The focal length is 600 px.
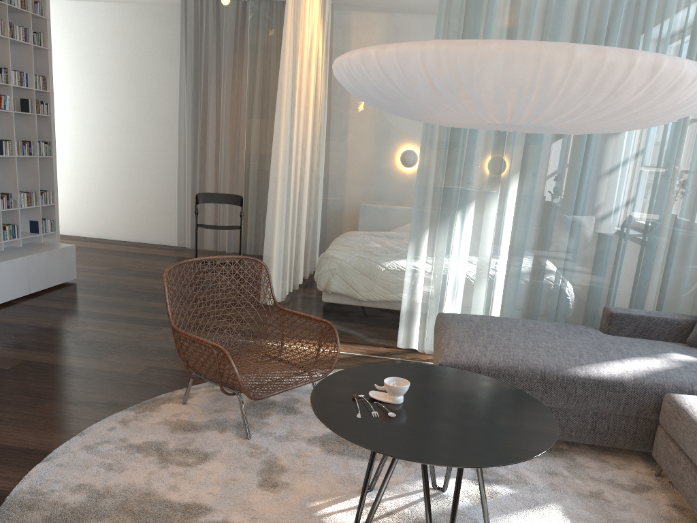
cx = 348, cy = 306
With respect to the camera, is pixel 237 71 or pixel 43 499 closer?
pixel 43 499

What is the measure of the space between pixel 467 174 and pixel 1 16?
3575 millimetres

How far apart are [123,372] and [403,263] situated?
1.79 metres

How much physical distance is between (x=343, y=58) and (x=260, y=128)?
169 centimetres

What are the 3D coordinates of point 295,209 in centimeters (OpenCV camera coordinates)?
(-34, -62, 384)

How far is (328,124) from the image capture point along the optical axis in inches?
145

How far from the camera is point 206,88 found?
6.67m

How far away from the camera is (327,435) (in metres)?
2.82

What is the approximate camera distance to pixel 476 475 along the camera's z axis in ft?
8.41

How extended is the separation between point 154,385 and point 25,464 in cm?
91

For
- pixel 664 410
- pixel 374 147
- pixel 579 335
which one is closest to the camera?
pixel 664 410

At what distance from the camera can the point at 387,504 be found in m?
2.30

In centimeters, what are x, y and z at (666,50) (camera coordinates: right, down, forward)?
(176, -142, 333)

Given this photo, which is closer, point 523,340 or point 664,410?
point 664,410

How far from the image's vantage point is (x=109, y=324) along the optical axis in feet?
13.9

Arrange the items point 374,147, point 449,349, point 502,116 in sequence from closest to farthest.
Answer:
1. point 502,116
2. point 449,349
3. point 374,147

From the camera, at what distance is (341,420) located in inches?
75.5

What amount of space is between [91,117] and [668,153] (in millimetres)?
6409

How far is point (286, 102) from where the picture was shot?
3.69 meters

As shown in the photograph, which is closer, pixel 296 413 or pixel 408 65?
pixel 408 65

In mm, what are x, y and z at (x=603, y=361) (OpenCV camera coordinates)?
(1199, 259, 2832)

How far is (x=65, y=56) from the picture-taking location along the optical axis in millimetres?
7147

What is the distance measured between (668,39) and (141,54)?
5.76 metres
